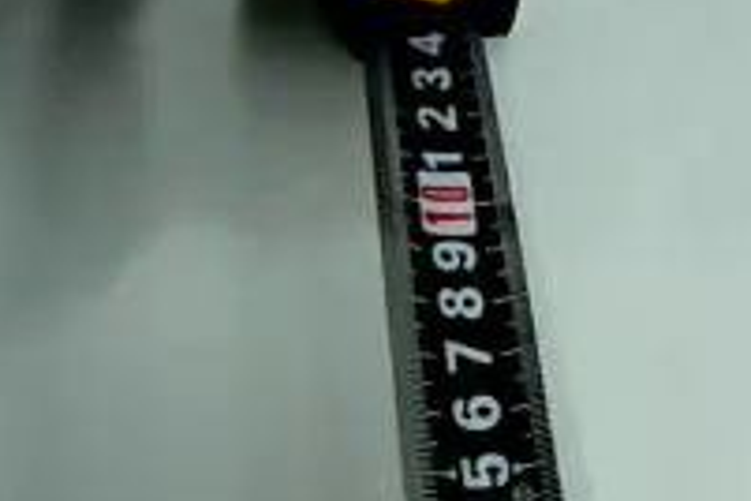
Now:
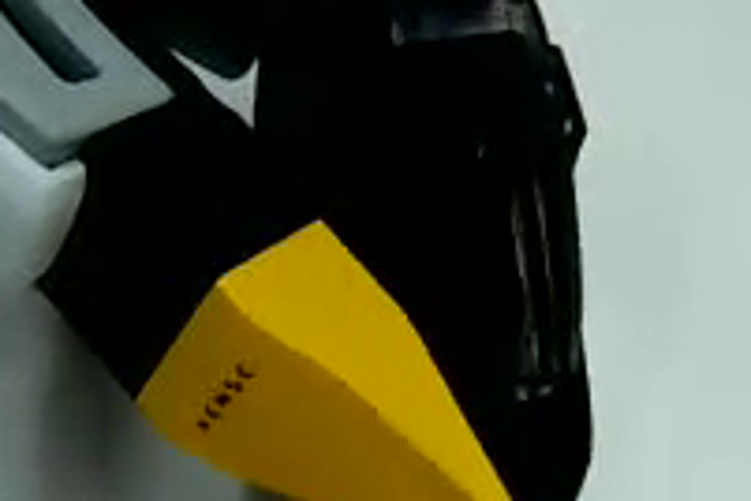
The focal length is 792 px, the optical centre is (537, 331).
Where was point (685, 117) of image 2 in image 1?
out of view
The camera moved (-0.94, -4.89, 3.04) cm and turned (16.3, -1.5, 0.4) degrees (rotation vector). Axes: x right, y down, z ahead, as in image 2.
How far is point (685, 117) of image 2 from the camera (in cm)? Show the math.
Match in image 1: out of view, so can't triangulate
Depth ≈ 21.1 cm
